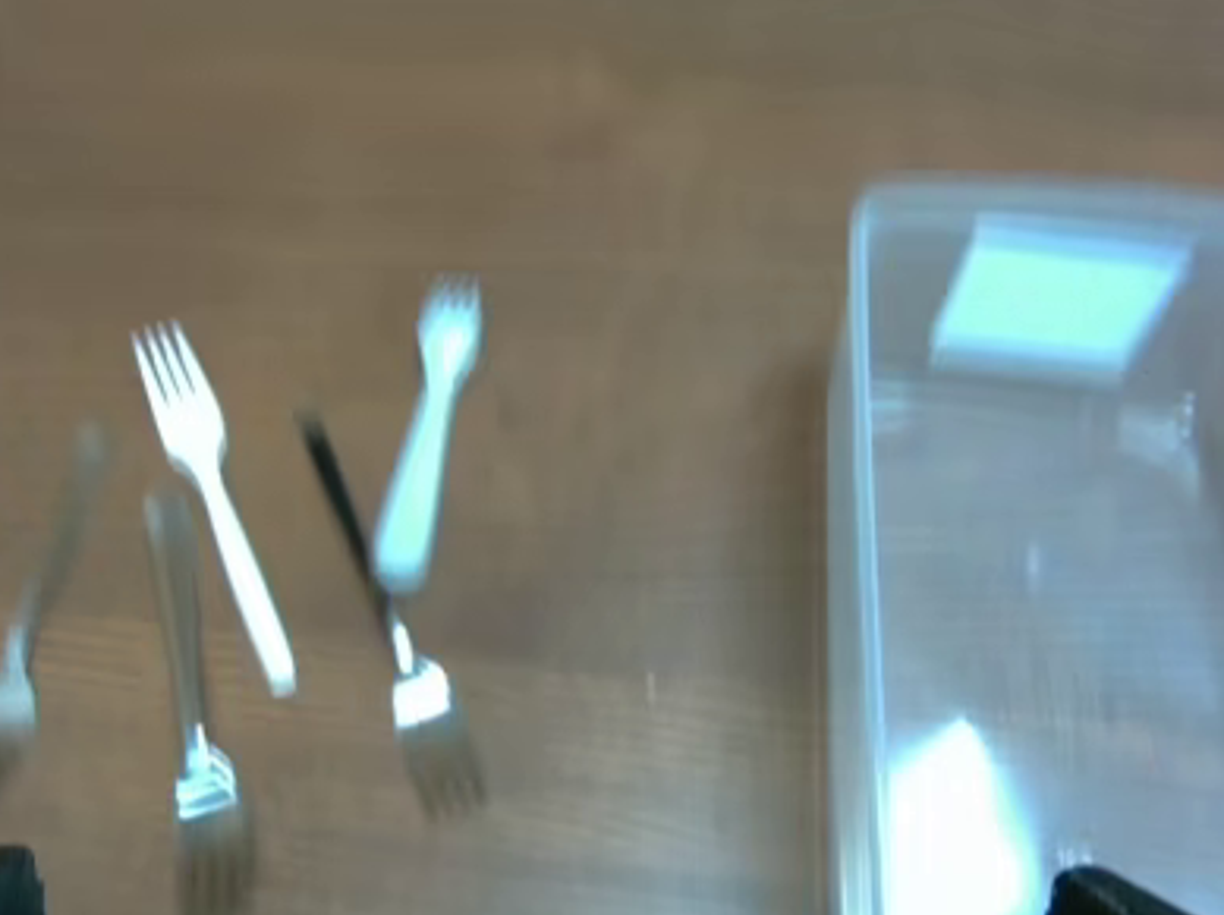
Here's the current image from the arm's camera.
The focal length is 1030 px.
(1) Imagine showing someone this image flipped left-to-right; which object would they see farther right, the white plastic fork @ x=177, y=382 or the white label @ x=1065, y=287?
Solution: the white plastic fork
(2) If a detector's box slid from the white plastic fork @ x=177, y=382 onto the white label @ x=1065, y=287 by mistake, did it slide left or right?
Solution: right
